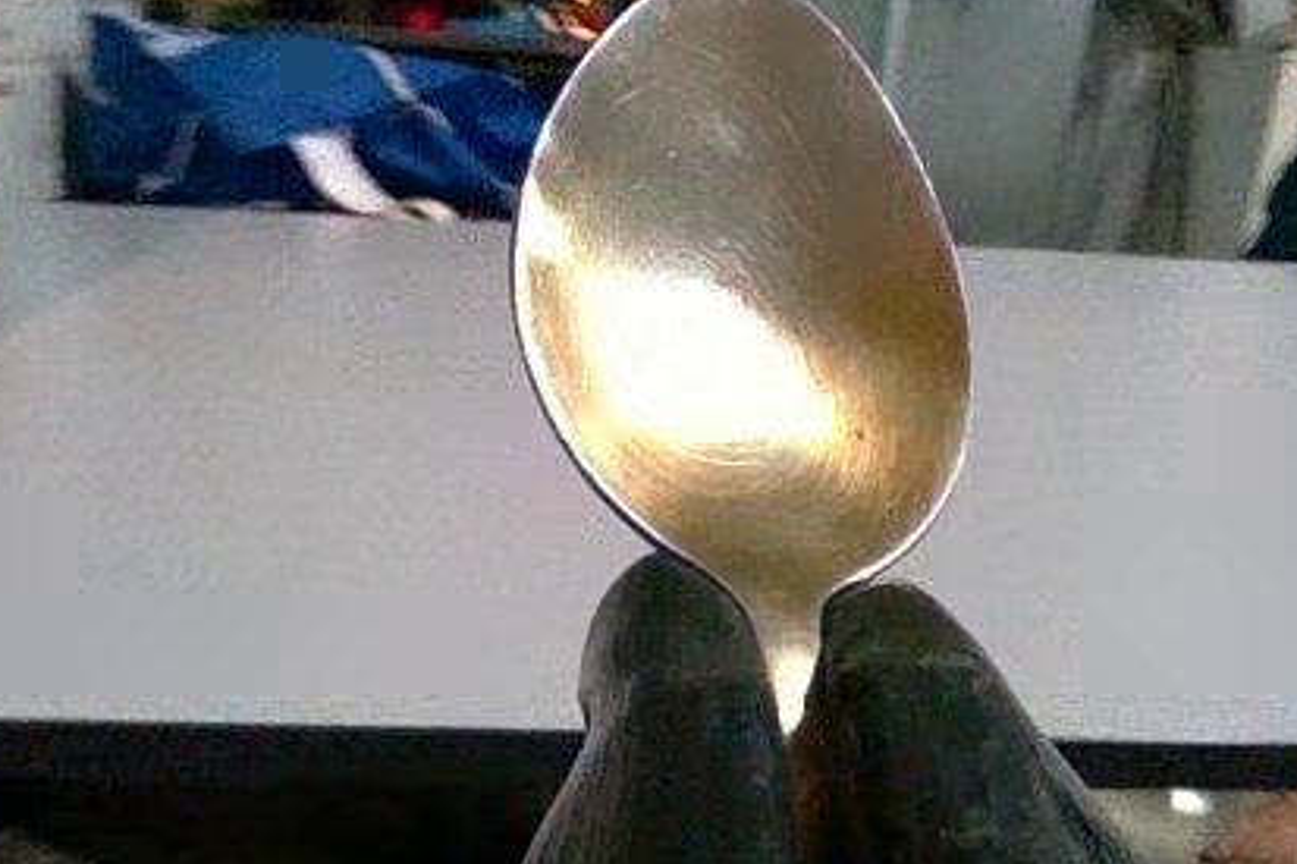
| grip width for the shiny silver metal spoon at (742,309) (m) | 0.05 |
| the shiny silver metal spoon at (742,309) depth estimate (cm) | 12 |
